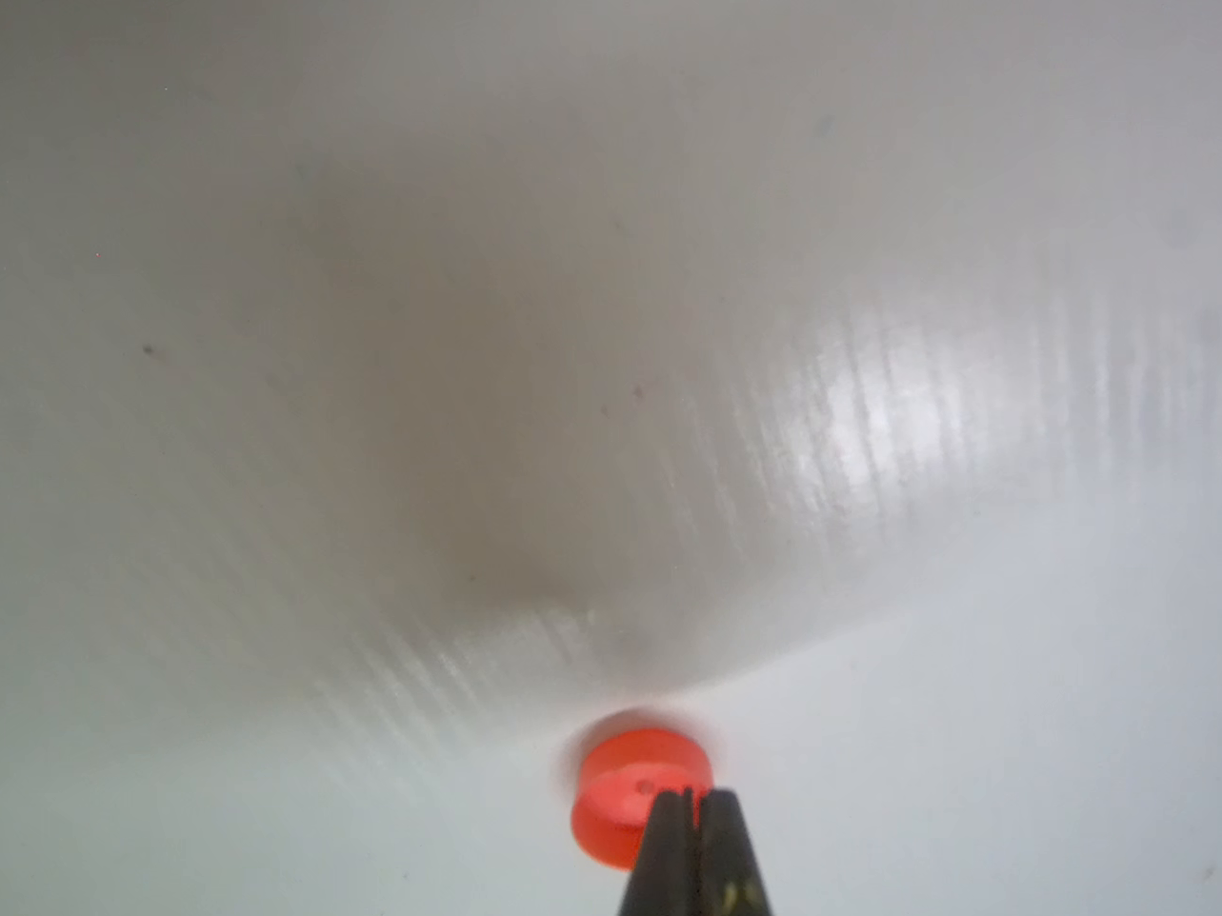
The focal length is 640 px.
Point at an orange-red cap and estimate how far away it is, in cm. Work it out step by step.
Position in the image: (638, 764)
Endpoints: (578, 842), (684, 736)
Apparent size = √((684 - 578)² + (842 - 736)²) = 150 px
True size ≈ 2.6 cm
Distance from the camera = focal length · true size / apparent size = 640 · 2.6 / 150 = 11.1 cm
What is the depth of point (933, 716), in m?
0.117
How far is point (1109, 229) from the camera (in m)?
0.082
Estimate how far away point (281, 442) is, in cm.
8.7
